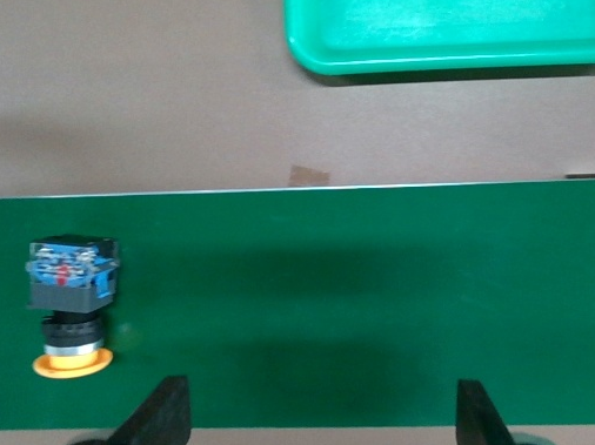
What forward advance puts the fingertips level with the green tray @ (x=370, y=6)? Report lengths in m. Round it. ~0.18 m.
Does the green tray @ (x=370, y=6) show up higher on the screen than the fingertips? Yes.
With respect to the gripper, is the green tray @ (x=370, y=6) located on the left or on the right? Right.
